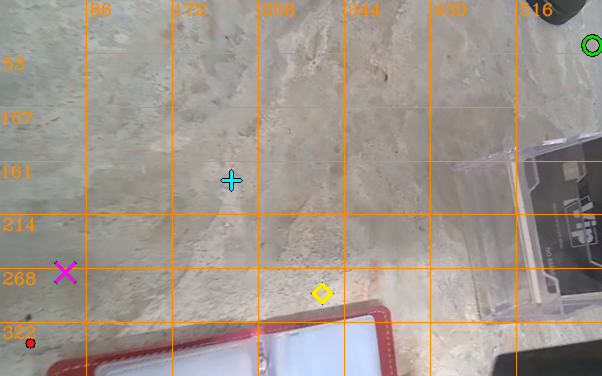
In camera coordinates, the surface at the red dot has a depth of 0.142 m.
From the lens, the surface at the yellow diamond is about 0.199 m away.
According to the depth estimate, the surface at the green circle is 0.408 m from the camera.
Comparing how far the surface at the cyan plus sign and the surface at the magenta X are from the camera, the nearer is the surface at the magenta X.
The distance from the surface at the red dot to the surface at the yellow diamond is 0.120 m.
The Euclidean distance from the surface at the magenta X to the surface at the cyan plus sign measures 0.074 m.
